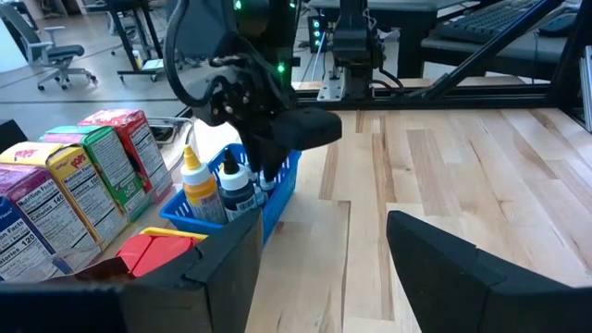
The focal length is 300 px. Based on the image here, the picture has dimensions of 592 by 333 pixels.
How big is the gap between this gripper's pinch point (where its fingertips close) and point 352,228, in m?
0.25

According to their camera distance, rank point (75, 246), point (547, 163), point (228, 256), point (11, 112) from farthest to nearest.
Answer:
point (11, 112) → point (547, 163) → point (75, 246) → point (228, 256)

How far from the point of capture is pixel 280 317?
26.8cm

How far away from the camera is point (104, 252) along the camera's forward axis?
1.149ft

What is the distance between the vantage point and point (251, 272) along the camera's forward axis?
0.293 ft

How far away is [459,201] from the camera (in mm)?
368

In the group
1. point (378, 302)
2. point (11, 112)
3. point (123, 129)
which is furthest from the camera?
point (11, 112)

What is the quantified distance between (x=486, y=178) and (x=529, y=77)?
0.40m

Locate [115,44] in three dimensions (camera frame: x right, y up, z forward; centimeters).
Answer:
(-303.2, 206.1, 490.2)

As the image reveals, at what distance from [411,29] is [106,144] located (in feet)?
2.53

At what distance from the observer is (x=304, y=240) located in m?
0.34

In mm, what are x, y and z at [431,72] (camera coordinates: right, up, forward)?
(363, 265, 814)

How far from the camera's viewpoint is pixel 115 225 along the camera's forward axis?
1.189ft

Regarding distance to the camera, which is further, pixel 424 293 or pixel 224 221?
pixel 224 221

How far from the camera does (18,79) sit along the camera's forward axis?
4184 millimetres

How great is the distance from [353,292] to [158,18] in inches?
198.42

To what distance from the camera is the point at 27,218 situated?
10.31 inches

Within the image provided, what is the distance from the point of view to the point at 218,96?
267 mm

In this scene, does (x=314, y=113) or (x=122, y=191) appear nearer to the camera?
(x=314, y=113)

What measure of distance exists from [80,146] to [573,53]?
726mm

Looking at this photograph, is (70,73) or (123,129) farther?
(70,73)

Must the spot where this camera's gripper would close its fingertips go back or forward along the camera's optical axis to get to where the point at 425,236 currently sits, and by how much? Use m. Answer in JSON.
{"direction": "back", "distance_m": 0.027}

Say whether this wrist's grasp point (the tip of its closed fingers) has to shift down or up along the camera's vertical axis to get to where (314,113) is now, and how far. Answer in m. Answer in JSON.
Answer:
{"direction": "up", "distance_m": 0.074}

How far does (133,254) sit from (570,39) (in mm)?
692

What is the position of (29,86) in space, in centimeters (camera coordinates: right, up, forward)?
(-364.6, 112.3, 401.1)

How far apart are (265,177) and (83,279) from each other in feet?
0.68

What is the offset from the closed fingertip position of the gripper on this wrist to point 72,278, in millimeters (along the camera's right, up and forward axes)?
(-143, -45, 65)
